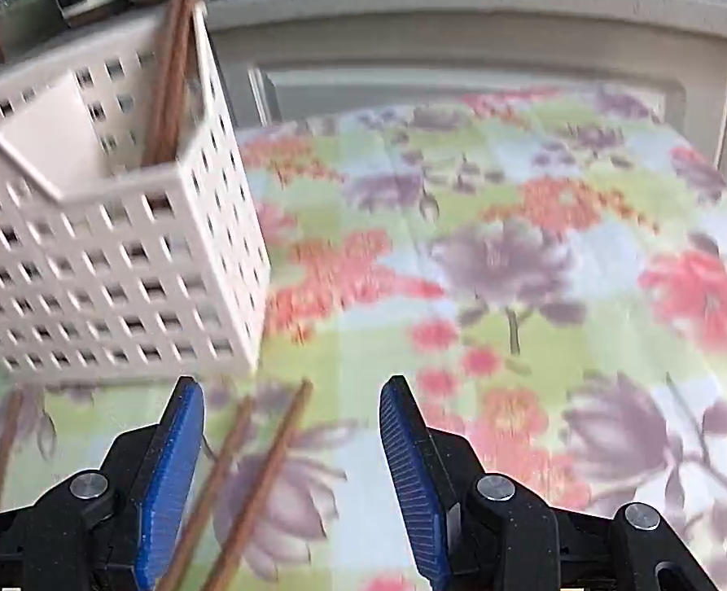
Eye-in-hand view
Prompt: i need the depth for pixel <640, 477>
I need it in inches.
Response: 6.4 inches

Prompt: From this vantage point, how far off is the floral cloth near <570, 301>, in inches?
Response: 9.2 inches

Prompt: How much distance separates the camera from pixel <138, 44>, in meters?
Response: 0.185 meters

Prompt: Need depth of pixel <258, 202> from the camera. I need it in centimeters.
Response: 34.0 centimeters

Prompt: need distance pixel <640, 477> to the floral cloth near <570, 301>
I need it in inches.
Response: 3.8 inches

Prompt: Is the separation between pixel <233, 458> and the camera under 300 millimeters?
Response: Yes

